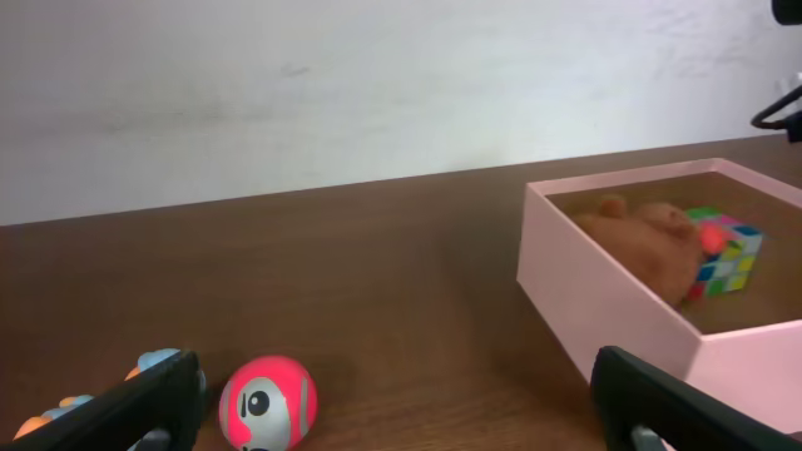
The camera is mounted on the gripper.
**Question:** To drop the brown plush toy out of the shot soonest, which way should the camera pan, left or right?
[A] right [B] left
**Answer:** B

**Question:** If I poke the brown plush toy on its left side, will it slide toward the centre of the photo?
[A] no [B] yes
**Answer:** A

